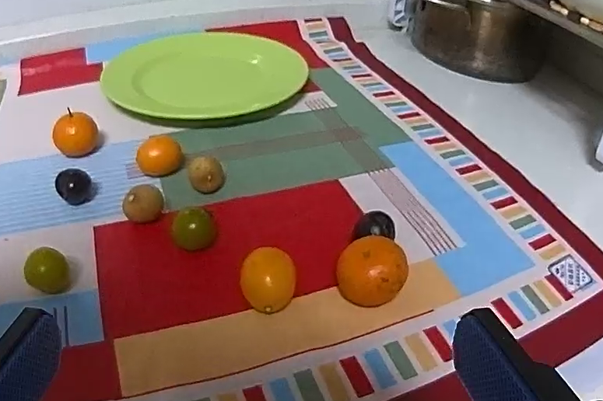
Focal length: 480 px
The round green plate at (187, 78) would fall on which page of a book spread, left or right, if the image is printed mirrored?
A) right
B) left
A) right
False or true: the steel pot at (476, 35) is not larger than the large round orange at (373, 270) in real life?
A) false
B) true
A) false
